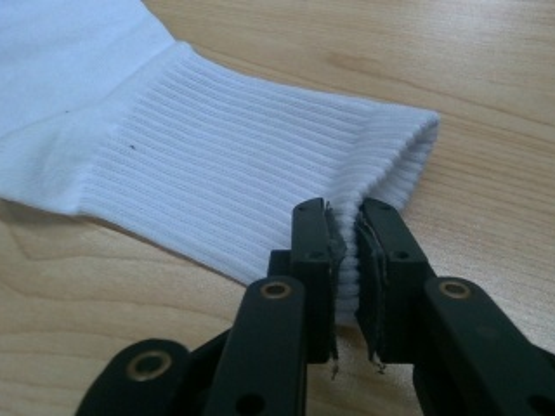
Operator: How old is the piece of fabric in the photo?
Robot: Can't tell from the photo.
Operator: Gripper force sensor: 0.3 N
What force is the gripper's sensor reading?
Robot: The gripper's force sensor reads 0.3 N.
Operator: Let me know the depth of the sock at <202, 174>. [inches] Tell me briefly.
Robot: The sock at <202, 174> sits about 5.3 inches away.
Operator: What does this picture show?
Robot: A black robotic gripper is pinching the open end of a white ribbed piece of fabric that lies on a light wood-grain surface.
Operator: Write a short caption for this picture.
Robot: A black gripper takes hold of the ribbed edge of a white garment.
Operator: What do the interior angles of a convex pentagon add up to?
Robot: They add up to 540 degrees.
